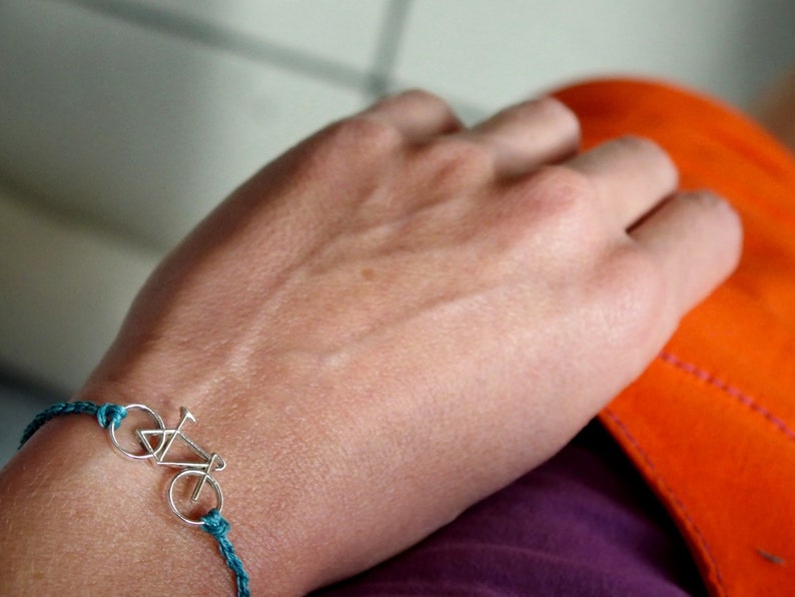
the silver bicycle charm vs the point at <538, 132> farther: the point at <538, 132>
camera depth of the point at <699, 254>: 11.4 inches
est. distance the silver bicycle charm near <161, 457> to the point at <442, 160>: 3.6 inches
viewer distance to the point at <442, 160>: 11.4 inches
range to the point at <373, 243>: 10.7 inches
